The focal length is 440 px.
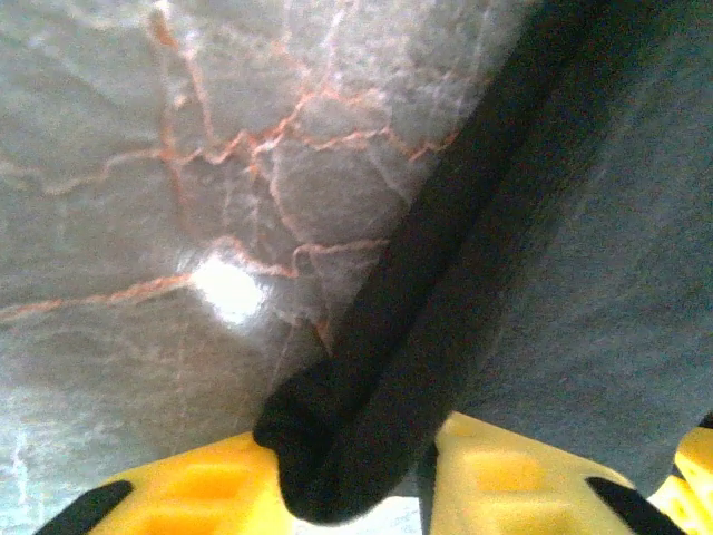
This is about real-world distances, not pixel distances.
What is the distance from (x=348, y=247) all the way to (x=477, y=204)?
21 mm

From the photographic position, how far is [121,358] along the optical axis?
65 mm

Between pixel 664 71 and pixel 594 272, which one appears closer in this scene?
pixel 664 71

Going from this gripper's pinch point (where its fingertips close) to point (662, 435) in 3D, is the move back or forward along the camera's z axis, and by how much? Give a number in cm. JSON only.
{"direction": "forward", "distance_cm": 6.7}

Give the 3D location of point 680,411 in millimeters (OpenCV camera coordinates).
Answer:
(116, 50, 153)

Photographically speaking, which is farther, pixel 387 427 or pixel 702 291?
pixel 702 291

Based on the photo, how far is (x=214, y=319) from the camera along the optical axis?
0.220 feet

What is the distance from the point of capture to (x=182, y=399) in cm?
7.5

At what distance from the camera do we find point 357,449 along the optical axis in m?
0.073

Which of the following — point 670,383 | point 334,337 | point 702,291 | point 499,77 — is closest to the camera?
point 499,77

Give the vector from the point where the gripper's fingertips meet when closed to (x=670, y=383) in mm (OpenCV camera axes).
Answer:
(100, 2, 45)

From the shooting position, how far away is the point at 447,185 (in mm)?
65

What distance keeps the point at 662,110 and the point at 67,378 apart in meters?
0.105

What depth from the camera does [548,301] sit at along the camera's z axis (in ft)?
0.298

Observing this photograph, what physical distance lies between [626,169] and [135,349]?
8.9 centimetres

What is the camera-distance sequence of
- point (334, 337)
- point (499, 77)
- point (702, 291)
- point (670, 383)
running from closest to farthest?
point (499, 77), point (334, 337), point (702, 291), point (670, 383)

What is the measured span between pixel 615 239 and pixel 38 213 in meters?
0.098

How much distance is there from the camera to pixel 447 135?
6.3cm

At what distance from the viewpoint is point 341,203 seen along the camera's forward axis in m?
0.063

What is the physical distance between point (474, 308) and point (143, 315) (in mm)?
48

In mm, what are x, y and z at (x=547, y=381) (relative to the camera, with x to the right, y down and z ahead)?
(48, 28, 107)

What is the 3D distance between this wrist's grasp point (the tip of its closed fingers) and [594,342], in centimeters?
6.2

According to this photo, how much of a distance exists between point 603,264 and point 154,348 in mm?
88

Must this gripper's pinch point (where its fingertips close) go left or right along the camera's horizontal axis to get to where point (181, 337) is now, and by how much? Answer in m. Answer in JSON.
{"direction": "left", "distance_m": 0.027}

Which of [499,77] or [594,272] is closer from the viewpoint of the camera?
[499,77]

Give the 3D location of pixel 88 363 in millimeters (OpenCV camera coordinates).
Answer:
(-38, 14, 63)

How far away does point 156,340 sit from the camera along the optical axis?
66mm
